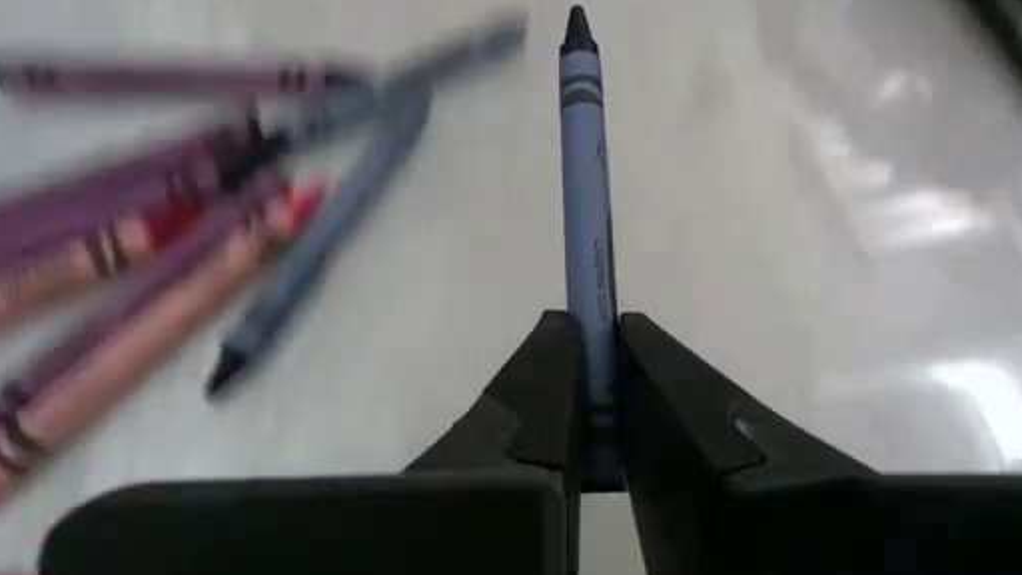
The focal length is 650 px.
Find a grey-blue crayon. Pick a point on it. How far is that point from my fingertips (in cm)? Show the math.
Where the fingertips would meet: pixel (598, 348), depth ≈ 11.0 cm
Grey-blue crayon: pixel (296, 276), depth ≈ 14.0 cm
Forward = object depth - fingertip depth = 14.0 - 11.0 = 3.0 cm
Right of the fingertips ≈ -6.2 cm
Down from the fingertips ≈ -1.0 cm
Straight-line distance = √(forward² + right² + down²) = √(3.0² + (-6.2)² + (-1.0)²) = 7.0 cm
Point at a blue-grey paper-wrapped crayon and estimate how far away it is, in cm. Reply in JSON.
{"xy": [583, 148], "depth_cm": 11.2}
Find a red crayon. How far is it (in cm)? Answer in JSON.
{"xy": [82, 396], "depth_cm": 12.0}
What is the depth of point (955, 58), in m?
0.239
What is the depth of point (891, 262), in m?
0.182
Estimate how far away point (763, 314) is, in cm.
16.4
